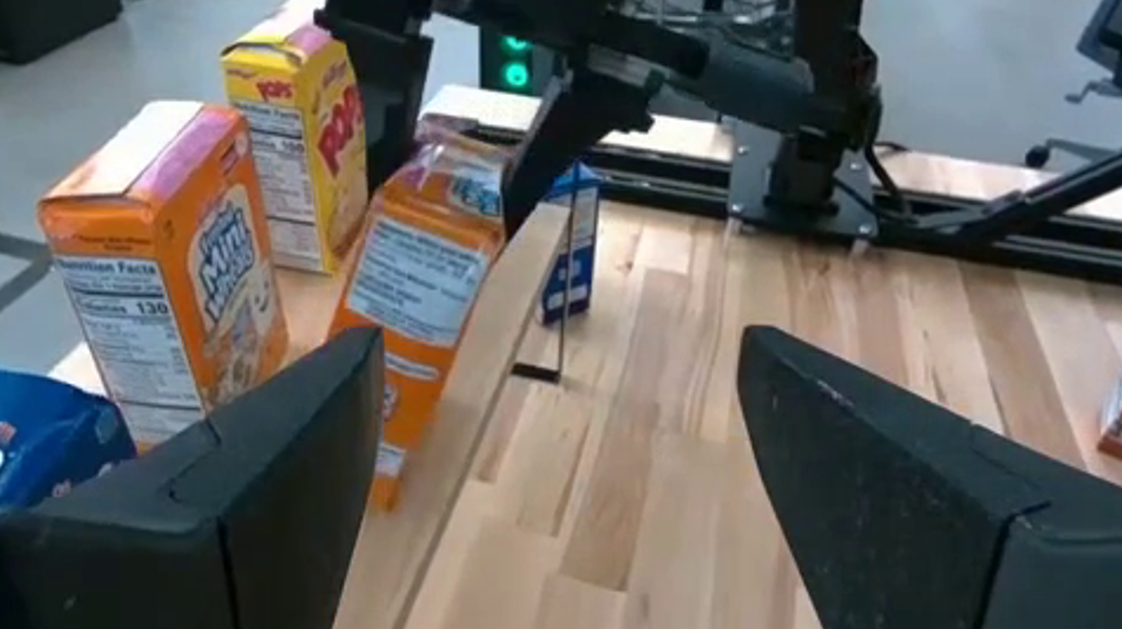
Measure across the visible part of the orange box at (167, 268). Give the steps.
Physical size ~ 7.7 cm
Opposite edges: (73, 306), (264, 230)
Apparent size = sqrt((264 - 73)**2 + (306 - 230)**2) = 206 px
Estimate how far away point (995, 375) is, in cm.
54.9
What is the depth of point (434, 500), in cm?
29.5
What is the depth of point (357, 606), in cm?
26.0
